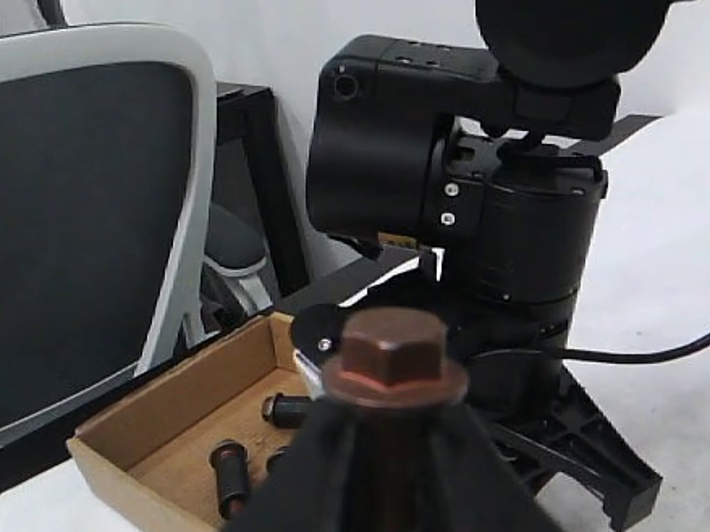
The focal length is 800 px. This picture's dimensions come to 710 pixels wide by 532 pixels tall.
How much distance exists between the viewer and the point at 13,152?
68.2cm

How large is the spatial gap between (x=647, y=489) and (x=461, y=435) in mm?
218

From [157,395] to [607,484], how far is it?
29.8 cm

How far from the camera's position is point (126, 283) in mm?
813

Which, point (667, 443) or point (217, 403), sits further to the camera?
point (217, 403)

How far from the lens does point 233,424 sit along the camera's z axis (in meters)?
0.51

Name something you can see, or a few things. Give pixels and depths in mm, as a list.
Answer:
- bolt (384,359): 101 mm

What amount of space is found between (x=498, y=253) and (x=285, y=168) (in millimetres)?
1297

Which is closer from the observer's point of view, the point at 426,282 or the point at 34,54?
the point at 426,282

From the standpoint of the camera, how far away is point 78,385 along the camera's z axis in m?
0.82

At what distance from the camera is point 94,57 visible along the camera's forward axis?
688 mm

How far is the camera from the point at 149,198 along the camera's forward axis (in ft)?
2.61

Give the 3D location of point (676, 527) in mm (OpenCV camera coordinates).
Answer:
(144, 117, 360)

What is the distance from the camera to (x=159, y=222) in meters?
0.81

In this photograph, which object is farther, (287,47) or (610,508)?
(287,47)

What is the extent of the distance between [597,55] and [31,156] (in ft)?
1.85

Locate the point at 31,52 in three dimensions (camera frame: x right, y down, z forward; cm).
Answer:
(-26.0, -17.2, 65.2)

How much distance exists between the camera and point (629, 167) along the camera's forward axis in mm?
762
